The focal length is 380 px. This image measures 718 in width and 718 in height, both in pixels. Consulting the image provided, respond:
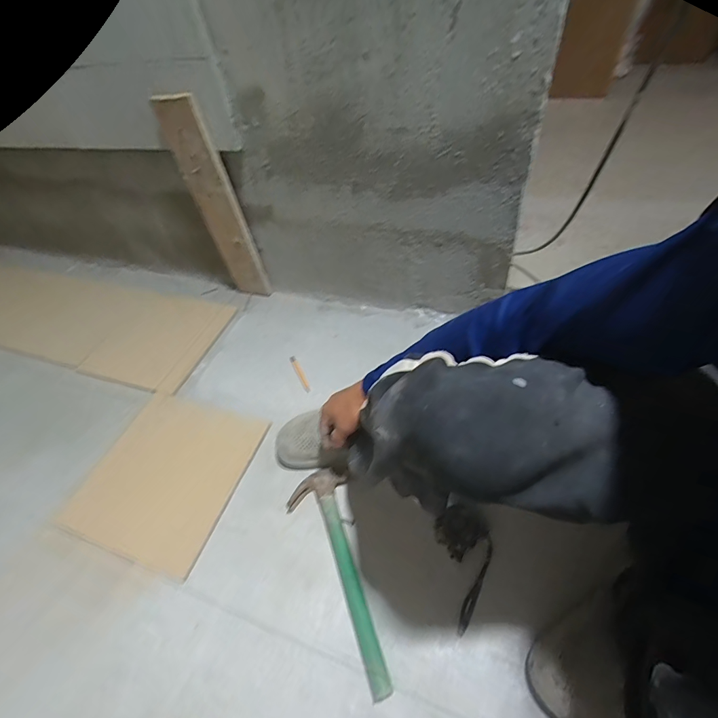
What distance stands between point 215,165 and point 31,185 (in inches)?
25.90

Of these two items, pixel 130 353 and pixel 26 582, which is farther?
pixel 130 353

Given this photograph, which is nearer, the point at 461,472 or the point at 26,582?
the point at 461,472

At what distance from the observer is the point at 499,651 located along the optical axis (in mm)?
508

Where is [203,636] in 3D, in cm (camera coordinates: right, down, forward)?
(-22.9, 40.7, 55.9)

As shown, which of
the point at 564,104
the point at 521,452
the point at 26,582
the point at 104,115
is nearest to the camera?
the point at 521,452

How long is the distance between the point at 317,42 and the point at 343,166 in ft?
0.611

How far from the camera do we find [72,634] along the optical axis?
583mm

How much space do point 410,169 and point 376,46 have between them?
0.183 meters

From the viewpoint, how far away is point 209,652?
0.546 metres

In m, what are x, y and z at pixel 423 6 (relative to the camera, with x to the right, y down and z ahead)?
(0.093, -0.514, 0.555)

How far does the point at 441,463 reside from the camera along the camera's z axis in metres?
0.267

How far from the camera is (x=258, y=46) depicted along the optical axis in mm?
630

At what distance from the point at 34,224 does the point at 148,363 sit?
62.4 cm

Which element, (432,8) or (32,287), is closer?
(432,8)

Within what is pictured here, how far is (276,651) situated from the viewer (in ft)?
1.779

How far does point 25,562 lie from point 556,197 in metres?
1.497

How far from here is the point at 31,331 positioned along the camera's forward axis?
1.057 metres

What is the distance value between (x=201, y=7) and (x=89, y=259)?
96.0 cm

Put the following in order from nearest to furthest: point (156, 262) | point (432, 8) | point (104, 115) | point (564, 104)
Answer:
point (432, 8), point (104, 115), point (156, 262), point (564, 104)

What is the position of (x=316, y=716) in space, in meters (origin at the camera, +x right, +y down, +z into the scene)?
(-0.055, 0.462, 0.492)

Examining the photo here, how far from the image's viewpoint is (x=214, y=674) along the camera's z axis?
528 millimetres

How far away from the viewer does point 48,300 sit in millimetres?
1147
